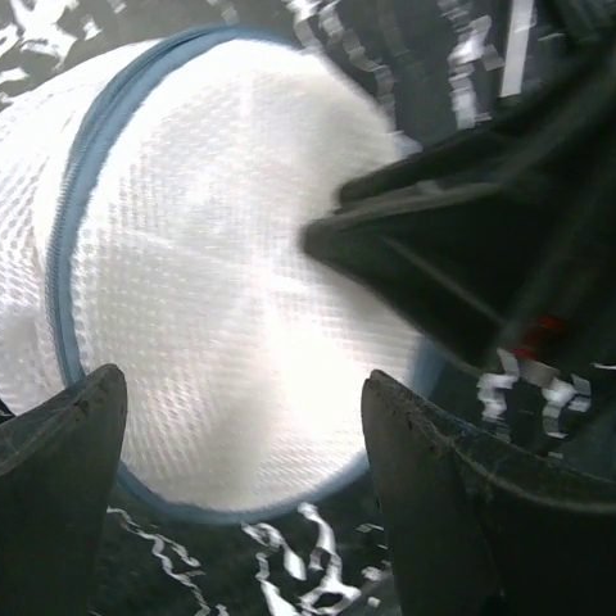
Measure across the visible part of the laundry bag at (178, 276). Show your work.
Actual size: about 15.1 cm
Edge pixels: (154, 41), (204, 521)
Size in pixels = sqrt((204 - 154)^2 + (521 - 41)^2) = 483 px
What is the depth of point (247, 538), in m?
0.239
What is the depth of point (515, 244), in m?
0.152
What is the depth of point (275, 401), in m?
0.203
